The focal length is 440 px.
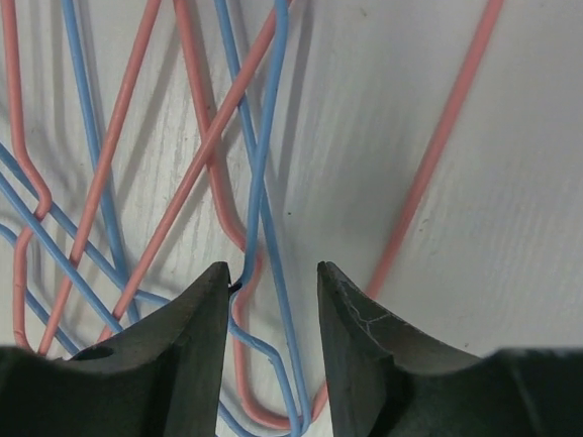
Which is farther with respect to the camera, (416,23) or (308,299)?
(308,299)

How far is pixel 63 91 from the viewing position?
0.158 meters

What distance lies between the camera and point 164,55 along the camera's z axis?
5.92 inches

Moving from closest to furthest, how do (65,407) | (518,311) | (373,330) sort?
1. (65,407)
2. (373,330)
3. (518,311)

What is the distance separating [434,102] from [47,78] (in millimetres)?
138

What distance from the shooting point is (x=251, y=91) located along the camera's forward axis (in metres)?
0.150

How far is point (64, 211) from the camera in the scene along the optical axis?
0.172m

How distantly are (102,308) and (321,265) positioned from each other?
0.096m

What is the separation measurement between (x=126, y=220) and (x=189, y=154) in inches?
1.48

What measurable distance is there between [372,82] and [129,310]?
13.0cm

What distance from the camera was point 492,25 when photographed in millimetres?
136

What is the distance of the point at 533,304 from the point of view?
0.517 feet

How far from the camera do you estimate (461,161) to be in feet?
0.484

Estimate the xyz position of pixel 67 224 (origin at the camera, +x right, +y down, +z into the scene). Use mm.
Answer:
(-90, 2, 171)

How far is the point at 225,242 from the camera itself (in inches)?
6.55

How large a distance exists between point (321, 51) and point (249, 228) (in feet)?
0.215

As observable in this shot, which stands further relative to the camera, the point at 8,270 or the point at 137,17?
the point at 8,270

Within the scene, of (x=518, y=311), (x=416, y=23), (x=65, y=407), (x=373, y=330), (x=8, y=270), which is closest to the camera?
(x=65, y=407)

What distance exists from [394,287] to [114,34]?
0.443 feet

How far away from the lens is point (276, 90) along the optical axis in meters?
0.148

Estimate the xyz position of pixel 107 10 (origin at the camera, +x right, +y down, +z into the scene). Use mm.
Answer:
(-64, -72, 149)

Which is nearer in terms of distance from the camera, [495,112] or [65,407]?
[65,407]

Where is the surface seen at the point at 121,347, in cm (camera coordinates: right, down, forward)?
(-3.0, 2.3, 7.5)
